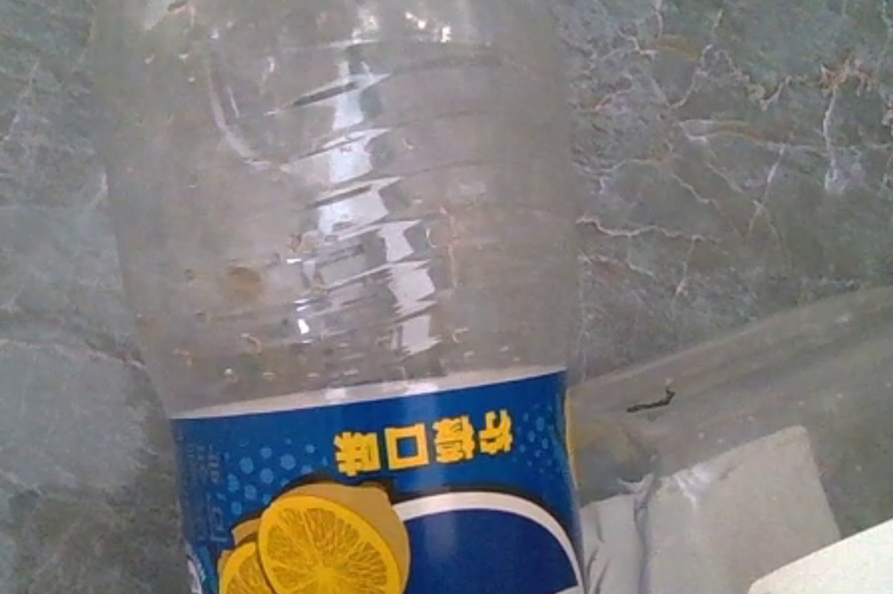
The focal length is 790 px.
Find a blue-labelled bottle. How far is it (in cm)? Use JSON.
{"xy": [397, 593], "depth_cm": 8.8}
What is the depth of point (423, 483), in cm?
8.8
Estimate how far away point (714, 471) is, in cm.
10.3
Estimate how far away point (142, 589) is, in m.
0.14
